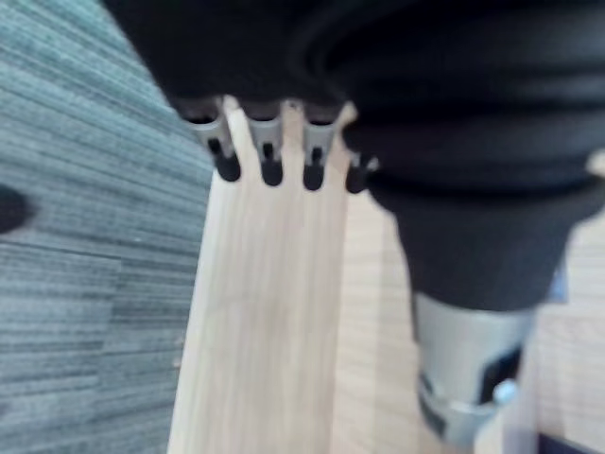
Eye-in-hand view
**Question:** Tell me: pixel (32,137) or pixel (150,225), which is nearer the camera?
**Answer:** pixel (32,137)

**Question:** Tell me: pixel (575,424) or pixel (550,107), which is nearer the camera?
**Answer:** pixel (550,107)

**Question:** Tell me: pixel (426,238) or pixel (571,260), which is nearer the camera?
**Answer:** pixel (426,238)

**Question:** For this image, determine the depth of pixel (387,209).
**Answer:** 6.9cm

